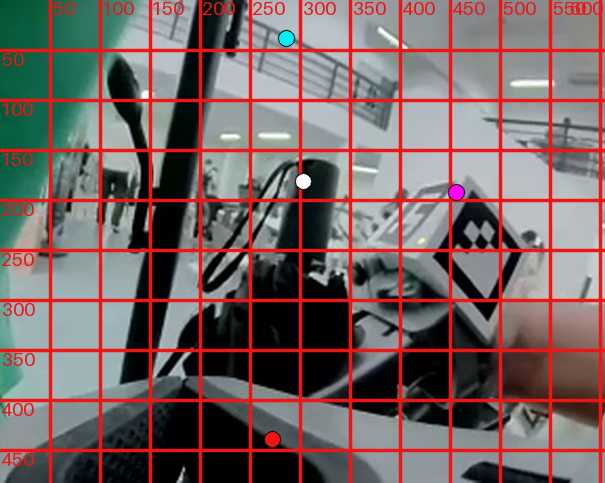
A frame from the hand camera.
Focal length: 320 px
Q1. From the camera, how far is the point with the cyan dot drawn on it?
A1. Around 4682 mm.

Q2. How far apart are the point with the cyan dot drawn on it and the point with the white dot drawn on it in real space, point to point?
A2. Around 5492 mm.

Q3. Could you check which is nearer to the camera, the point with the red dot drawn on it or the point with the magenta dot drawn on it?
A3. The point with the red dot drawn on it.

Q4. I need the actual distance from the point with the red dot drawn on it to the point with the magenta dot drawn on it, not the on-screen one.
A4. Around 164 mm.

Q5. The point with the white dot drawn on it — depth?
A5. Around 204 mm.

